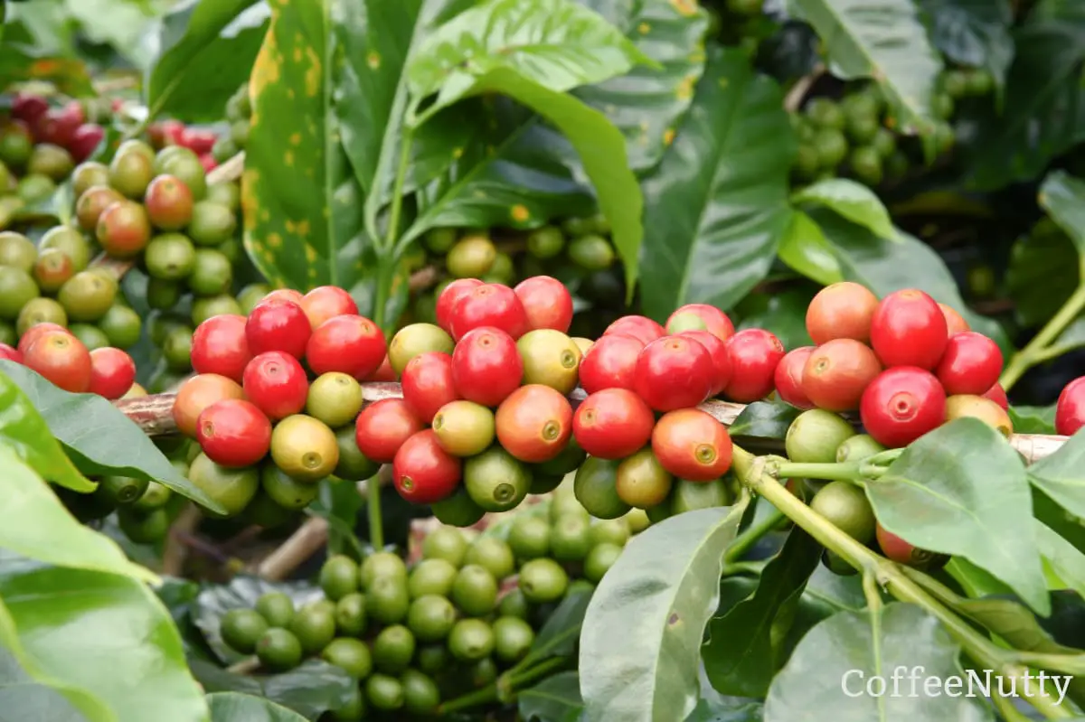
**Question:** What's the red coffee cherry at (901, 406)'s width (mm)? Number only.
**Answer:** 14

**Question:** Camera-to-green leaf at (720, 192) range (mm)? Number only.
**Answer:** 444

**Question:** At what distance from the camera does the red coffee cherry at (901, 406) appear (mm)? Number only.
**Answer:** 253

